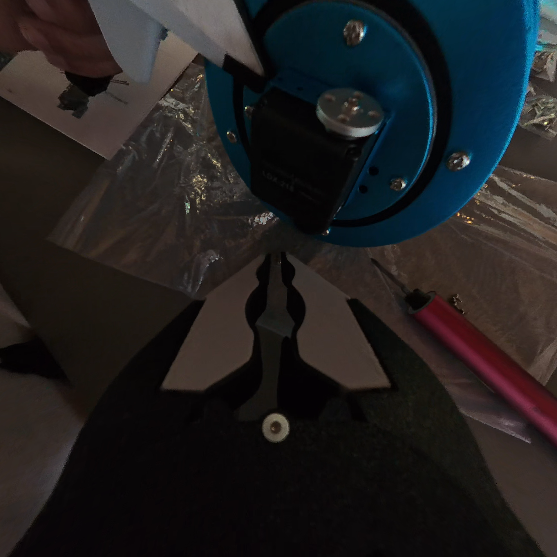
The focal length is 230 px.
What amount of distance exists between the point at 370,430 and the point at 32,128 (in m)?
0.29

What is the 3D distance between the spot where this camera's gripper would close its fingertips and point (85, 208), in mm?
143

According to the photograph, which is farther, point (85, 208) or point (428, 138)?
point (85, 208)

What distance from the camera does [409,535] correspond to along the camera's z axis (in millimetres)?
38

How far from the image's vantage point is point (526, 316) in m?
0.15

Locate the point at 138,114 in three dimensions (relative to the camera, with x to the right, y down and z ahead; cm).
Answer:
(-10.8, -12.7, 18.1)

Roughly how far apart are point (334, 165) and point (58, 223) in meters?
0.20

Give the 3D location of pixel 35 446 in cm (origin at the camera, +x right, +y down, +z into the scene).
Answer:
(-12.3, 8.5, 11.8)

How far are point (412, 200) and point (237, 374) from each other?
0.313 ft

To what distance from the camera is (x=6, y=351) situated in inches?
5.39

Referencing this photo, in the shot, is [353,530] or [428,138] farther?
[428,138]

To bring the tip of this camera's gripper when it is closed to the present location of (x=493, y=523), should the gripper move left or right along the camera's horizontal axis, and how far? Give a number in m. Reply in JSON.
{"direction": "right", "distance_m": 0.039}

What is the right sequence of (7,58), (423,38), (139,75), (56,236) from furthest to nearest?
1. (7,58)
2. (56,236)
3. (139,75)
4. (423,38)

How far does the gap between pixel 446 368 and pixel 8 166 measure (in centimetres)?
33.6

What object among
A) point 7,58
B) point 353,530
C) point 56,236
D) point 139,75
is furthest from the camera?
point 7,58

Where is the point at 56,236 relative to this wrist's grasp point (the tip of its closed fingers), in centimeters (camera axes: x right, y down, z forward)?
(-15.6, -1.4, 1.2)

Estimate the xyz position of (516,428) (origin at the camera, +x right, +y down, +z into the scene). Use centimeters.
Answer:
(13.8, 8.7, 13.6)

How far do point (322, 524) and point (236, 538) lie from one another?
14 mm

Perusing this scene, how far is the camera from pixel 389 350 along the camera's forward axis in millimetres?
74

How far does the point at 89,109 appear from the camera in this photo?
0.18 metres

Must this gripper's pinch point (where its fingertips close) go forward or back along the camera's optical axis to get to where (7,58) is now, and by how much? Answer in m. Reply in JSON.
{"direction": "forward", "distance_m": 0.037}

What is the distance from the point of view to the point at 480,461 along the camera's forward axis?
0.05 m

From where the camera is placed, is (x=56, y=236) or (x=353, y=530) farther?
(x=56, y=236)

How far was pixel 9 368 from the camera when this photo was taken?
0.13 m

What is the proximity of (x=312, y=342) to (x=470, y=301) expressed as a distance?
5.29 inches

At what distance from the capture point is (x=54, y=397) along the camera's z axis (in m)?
0.14

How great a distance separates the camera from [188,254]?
6.22 inches
